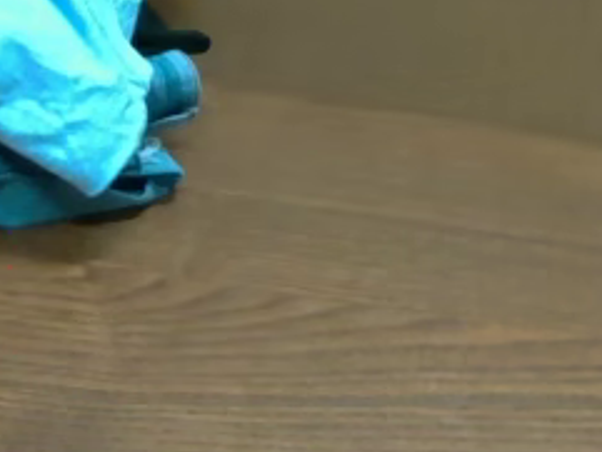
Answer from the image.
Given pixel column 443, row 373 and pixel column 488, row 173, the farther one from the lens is pixel column 488, row 173.
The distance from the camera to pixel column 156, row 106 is forty-three centimetres.
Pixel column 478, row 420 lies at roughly thirty-five centimetres from the camera.
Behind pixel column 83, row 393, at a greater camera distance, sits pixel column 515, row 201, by nineteen centimetres.
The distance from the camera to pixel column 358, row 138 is fifty-six centimetres.
